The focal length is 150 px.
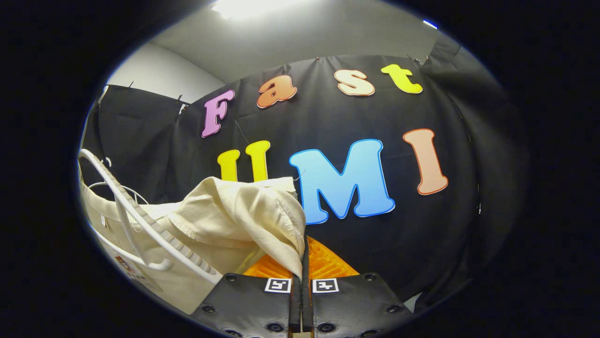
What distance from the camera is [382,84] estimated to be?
556 mm

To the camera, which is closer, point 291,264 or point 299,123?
point 291,264

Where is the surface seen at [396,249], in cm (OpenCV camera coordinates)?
(39.0, 35.3, 43.5)

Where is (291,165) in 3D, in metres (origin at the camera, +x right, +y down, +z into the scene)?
(-0.036, -0.035, 0.599)

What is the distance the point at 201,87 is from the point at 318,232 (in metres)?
2.742

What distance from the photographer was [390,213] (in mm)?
460

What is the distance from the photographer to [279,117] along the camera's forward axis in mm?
663

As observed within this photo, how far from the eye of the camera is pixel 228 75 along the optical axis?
2.013 m

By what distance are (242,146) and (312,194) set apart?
0.438 m

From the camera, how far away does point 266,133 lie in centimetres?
66.8

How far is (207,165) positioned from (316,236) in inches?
28.09

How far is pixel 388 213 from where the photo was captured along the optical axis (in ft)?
1.516

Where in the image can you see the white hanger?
(140, 220)

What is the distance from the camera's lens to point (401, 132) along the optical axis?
0.490m

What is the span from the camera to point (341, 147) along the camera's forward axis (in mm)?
551

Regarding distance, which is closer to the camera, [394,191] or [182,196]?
[394,191]

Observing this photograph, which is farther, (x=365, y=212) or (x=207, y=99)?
(x=207, y=99)

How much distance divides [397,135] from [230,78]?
9.993 feet
